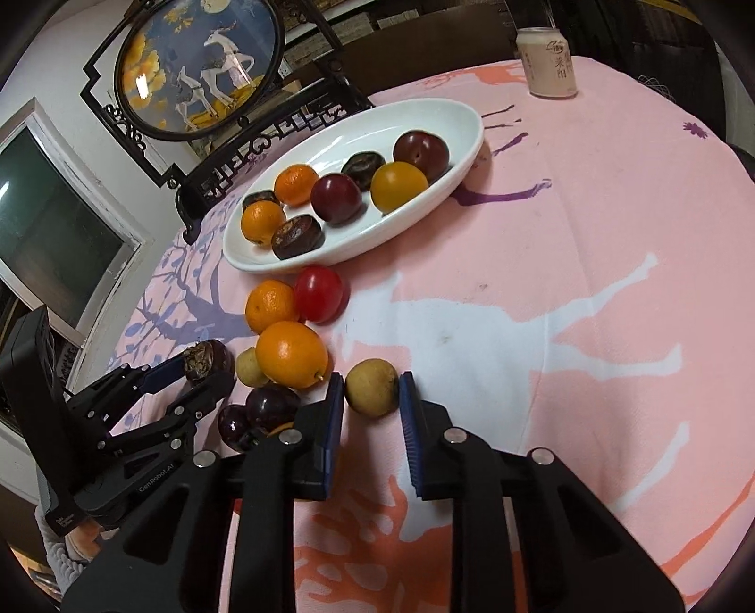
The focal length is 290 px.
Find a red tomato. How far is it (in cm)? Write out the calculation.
Position in the image: (318, 290)
Endpoints: (294, 286), (341, 302)
Size in the image = √((341 - 294)² + (302 - 286)²) = 50 px
Actual size ≈ 2.9 cm
Depth = focal length · actual size / size in the image = 290 · 2.9 / 50 = 16.8 cm
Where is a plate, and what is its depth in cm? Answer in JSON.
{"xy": [376, 128], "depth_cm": 28.7}
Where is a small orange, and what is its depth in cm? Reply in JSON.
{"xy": [271, 303], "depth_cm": 16.7}
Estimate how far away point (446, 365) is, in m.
0.13
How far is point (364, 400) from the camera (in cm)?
11.7
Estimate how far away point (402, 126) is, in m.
0.27
